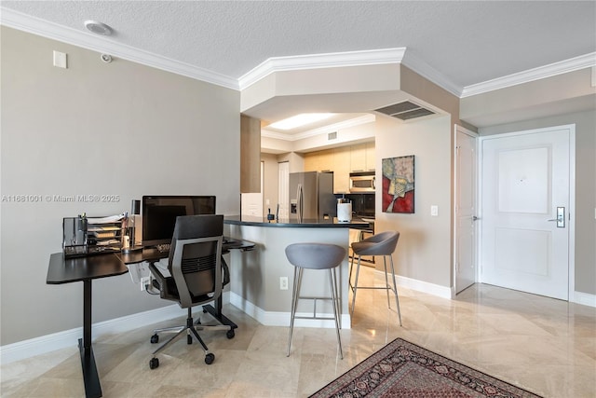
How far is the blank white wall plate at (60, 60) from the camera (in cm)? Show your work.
Edges: (59, 51), (59, 68)
Real size ≈ 13.8 cm
Size in pixels = 68 - 51 = 17 px
Focal length ≈ 280 px
Distance = focal length * real size / size in pixels = 280 * 13.8 / 17 = 227.3 cm
